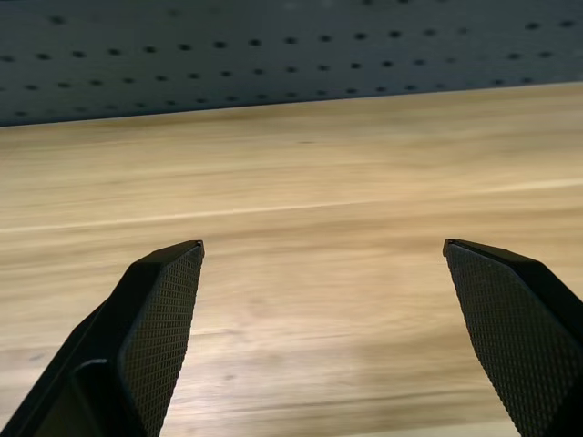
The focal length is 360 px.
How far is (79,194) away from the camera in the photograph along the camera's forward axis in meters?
0.258

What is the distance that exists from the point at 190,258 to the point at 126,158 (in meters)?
0.216

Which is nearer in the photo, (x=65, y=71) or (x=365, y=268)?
(x=365, y=268)

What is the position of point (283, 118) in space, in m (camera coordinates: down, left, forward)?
(-0.081, 0.003, 0.293)

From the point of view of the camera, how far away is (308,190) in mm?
256

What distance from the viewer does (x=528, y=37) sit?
273 millimetres

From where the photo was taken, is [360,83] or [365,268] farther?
[360,83]

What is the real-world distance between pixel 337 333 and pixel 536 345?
13.8 cm

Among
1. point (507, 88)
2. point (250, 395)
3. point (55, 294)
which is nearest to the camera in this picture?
point (250, 395)

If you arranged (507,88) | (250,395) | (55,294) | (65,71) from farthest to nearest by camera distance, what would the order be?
1. (507,88)
2. (65,71)
3. (55,294)
4. (250,395)

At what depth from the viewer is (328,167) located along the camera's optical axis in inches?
10.56

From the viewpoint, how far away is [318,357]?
0.190 meters

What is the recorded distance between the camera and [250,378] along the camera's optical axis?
0.185m

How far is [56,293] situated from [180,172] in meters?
0.113

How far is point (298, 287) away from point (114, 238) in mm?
127

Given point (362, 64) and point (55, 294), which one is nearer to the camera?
point (55, 294)

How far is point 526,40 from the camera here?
275 mm

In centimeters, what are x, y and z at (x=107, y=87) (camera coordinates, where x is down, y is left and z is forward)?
(-9.9, 13.6, 27.0)

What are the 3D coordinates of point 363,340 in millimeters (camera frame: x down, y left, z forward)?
(66, -41, 195)

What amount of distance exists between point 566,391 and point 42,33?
12.11 inches

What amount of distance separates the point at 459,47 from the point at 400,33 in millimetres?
54

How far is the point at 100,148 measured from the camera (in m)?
0.281

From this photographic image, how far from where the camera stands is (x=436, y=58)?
0.281m
